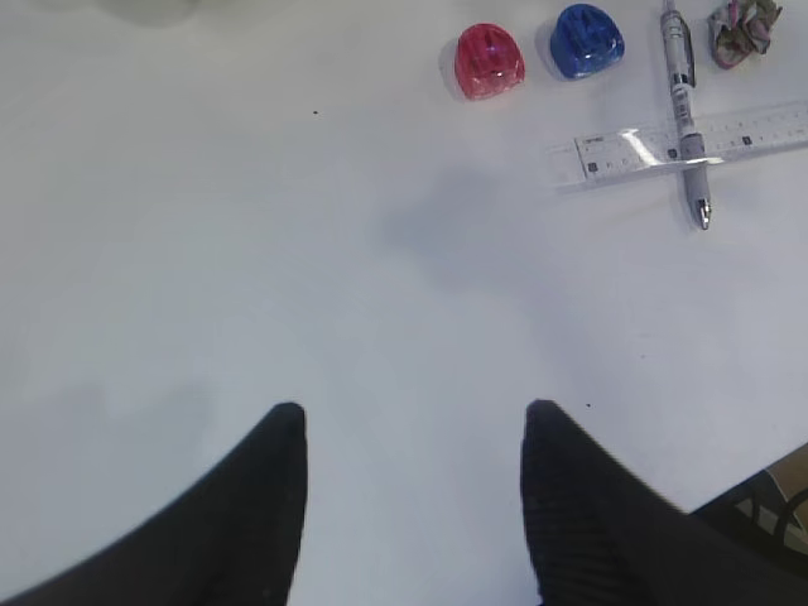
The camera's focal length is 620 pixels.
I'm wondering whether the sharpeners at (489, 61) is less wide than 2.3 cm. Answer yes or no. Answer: No
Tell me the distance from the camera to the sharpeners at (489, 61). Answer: 36.0 cm
